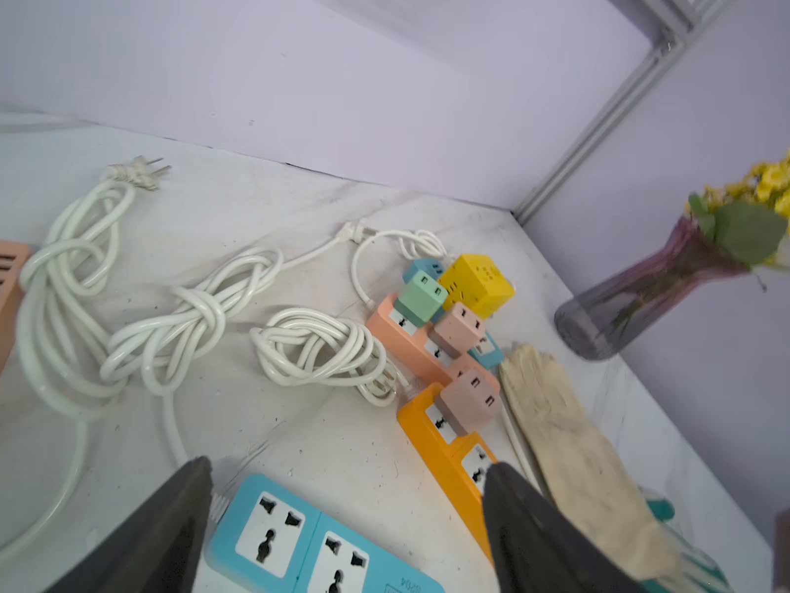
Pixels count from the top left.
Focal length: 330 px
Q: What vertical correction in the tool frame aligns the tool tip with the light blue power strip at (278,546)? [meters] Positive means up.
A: -0.137
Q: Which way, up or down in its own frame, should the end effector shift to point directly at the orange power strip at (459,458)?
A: down
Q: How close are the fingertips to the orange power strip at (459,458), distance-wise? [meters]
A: 0.242
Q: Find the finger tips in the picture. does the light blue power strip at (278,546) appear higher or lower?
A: lower
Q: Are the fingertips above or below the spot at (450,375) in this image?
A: below
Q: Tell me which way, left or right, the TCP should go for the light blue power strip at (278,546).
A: left
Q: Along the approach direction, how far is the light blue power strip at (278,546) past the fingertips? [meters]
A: 0.055
